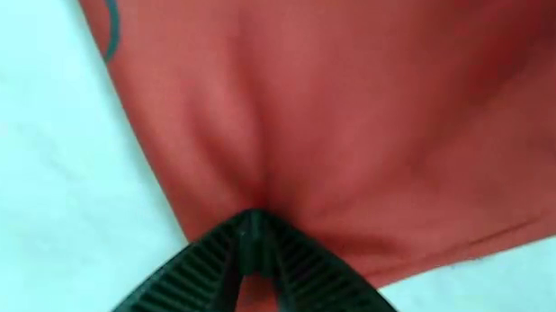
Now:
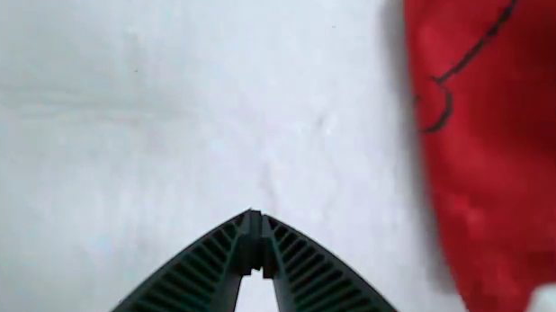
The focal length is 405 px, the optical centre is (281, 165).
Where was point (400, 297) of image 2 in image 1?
hidden
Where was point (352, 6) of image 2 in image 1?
out of view
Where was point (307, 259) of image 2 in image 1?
on the gripper
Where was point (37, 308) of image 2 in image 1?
out of view
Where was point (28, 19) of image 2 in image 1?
out of view
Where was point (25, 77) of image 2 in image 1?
out of view
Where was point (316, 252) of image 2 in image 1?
on the gripper
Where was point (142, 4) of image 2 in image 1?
out of view
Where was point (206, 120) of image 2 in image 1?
out of view
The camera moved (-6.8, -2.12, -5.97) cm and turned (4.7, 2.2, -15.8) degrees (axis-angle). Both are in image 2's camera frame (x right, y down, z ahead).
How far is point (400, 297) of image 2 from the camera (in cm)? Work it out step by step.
Match in image 1: hidden, so can't triangulate
Estimated depth ≈ 19.3 cm
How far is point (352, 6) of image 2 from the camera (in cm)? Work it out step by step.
Match in image 1: out of view, so can't triangulate
Estimated depth ≈ 17.8 cm
